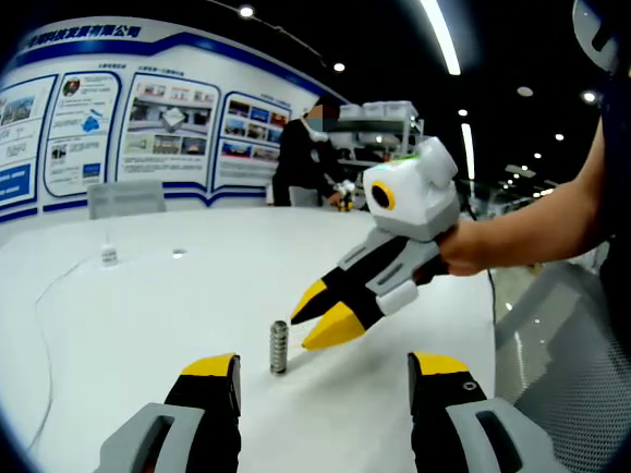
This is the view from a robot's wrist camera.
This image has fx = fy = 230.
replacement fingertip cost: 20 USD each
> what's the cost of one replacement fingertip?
20 USD
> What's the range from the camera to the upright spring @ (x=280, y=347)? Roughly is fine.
About 0.2 m.
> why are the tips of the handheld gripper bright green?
They're yellow, not green
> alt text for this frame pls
Handheld gripper reaching for a small metal part on a white table
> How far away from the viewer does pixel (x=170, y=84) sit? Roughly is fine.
Looks like 1.5 m.
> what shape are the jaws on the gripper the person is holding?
They taper to a point, a bit like a beak.
